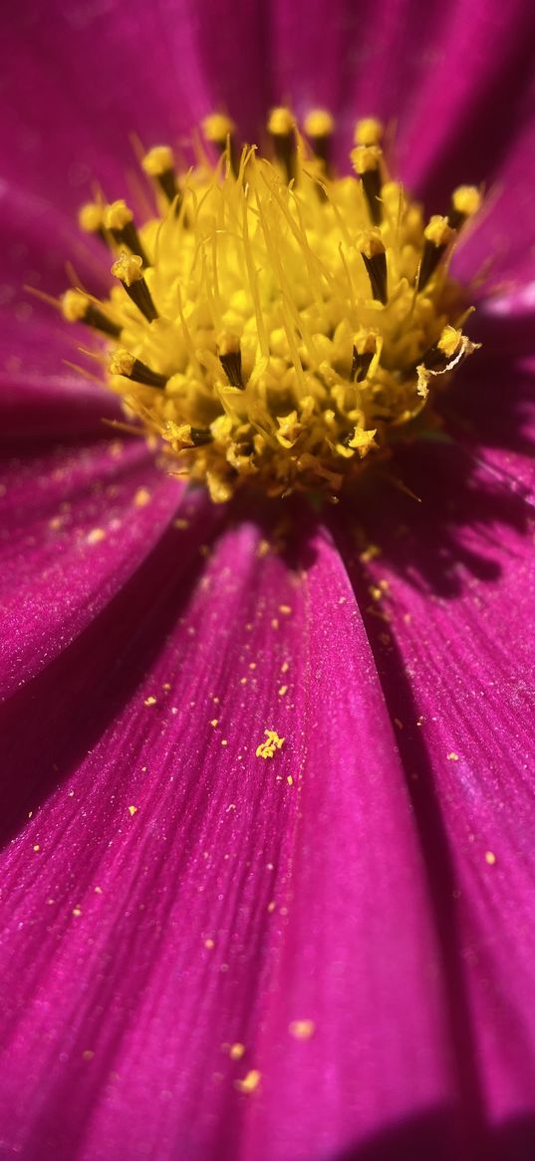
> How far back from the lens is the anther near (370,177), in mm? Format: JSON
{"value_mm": 53}
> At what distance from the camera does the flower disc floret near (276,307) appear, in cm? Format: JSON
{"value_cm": 5.2}
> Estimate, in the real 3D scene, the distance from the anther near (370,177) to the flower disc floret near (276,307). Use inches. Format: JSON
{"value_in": 0.2}
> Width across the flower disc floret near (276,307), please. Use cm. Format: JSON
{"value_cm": 1.2}
